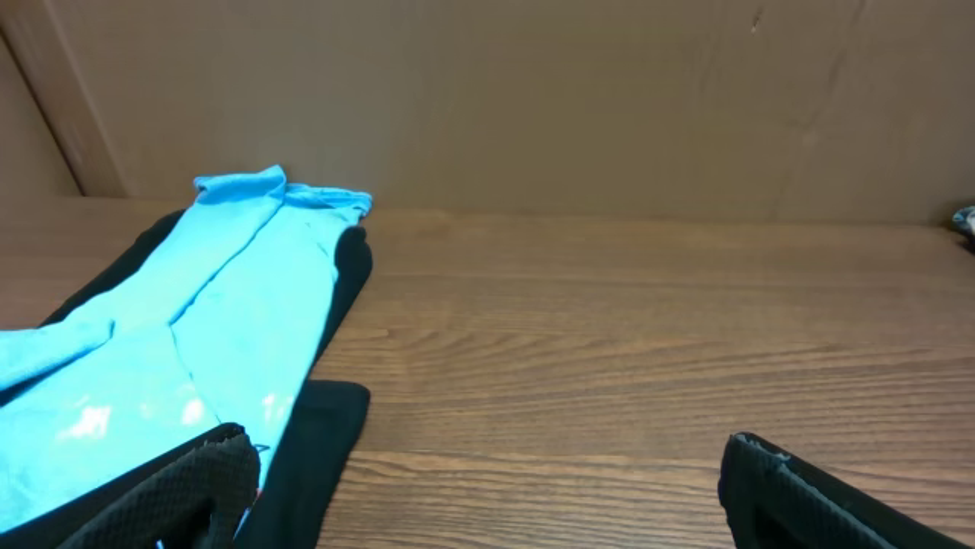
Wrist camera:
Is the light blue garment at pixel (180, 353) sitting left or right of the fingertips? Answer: left
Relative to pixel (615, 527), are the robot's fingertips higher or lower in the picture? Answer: higher
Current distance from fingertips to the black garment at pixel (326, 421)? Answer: about 239 millimeters
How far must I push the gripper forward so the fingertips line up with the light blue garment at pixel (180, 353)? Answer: about 214 millimeters
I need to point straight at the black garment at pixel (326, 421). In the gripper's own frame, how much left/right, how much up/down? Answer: left: 100 millimeters, then down: 143 millimeters
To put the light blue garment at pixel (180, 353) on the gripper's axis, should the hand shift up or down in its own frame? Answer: down
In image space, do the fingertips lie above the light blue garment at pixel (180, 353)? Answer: no
